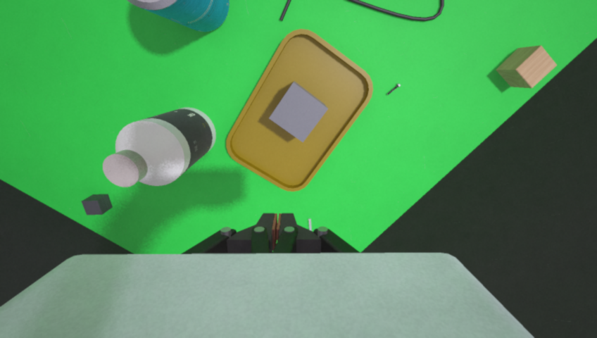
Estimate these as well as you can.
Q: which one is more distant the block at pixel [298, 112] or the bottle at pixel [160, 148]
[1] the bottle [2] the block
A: 2
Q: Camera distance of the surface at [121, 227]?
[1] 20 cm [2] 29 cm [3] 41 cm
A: 3
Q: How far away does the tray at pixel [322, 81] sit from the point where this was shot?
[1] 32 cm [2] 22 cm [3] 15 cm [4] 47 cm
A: 1
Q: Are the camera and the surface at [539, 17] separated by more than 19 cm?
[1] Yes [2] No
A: 1
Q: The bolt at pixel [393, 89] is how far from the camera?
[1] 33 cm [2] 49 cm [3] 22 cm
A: 1
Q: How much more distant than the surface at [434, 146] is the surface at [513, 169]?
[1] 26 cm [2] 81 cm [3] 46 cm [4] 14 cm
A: 1
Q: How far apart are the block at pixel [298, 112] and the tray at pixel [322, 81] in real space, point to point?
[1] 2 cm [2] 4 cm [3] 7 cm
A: 3
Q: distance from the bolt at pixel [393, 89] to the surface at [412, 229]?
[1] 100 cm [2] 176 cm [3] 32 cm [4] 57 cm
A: 4
